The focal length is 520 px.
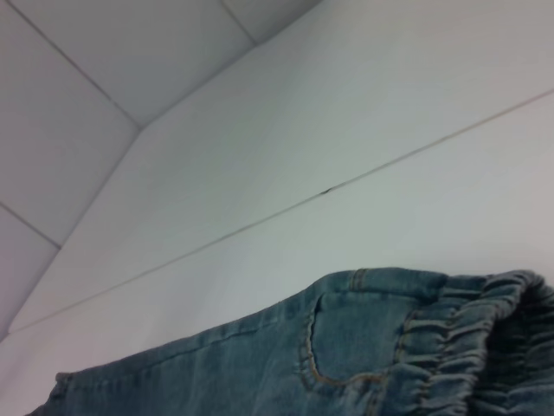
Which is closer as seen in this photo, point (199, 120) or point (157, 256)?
point (157, 256)

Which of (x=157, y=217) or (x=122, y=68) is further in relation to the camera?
(x=122, y=68)

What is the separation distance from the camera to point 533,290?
23.2cm

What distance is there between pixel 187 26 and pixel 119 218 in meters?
0.427

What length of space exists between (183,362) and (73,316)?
1.238 feet

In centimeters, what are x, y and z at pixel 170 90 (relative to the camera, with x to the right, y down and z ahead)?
(-25.1, -27.0, 119.1)

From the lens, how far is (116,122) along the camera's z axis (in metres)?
1.235

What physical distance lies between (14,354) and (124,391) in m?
0.424

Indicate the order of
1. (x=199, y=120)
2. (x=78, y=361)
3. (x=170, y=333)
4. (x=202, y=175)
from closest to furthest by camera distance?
(x=170, y=333)
(x=78, y=361)
(x=202, y=175)
(x=199, y=120)

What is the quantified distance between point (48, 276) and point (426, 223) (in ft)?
2.662

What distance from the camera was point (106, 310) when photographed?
2.185ft

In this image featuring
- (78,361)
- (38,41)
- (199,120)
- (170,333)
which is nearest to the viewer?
(170,333)

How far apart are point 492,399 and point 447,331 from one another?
0.103 ft

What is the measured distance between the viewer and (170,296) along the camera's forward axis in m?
0.568

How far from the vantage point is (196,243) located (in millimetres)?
615

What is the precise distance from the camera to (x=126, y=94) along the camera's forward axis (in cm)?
121.9

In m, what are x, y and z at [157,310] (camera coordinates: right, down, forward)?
(-0.133, 0.108, 0.565)

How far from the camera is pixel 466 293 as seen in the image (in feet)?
0.774

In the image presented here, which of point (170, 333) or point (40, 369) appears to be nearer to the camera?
point (170, 333)

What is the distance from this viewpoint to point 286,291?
42.6cm

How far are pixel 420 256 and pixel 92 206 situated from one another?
2.991 ft

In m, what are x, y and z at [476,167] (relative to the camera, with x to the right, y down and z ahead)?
(0.138, -0.030, 0.373)

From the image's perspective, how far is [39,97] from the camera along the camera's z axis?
1097mm
